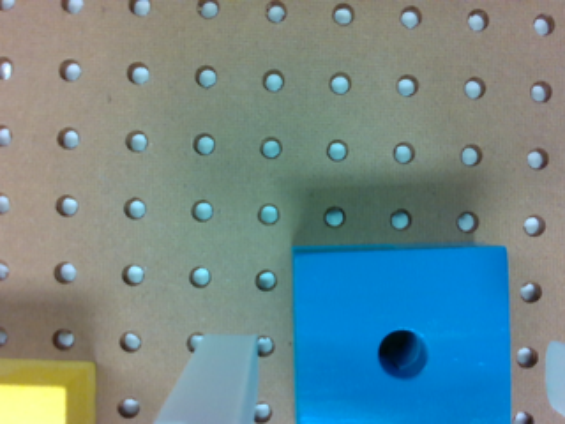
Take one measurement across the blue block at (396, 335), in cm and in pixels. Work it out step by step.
Actual span ≈ 6.9 cm
Edges: (295, 335), (509, 335)
Apparent span = 509 − 295 = 214 px
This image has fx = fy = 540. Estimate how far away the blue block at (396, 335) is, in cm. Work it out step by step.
Depth = focal length × actual span ÷ apparent span = 540 × 6.9 ÷ 214 = 17.4 cm
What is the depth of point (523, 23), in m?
0.205
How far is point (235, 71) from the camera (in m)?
0.205
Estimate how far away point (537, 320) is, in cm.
20.9
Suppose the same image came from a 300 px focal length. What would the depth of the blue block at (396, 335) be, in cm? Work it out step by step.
Depth = focal length × actual span ÷ apparent span = 300 × 6.9 ÷ 214 = 9.7 cm
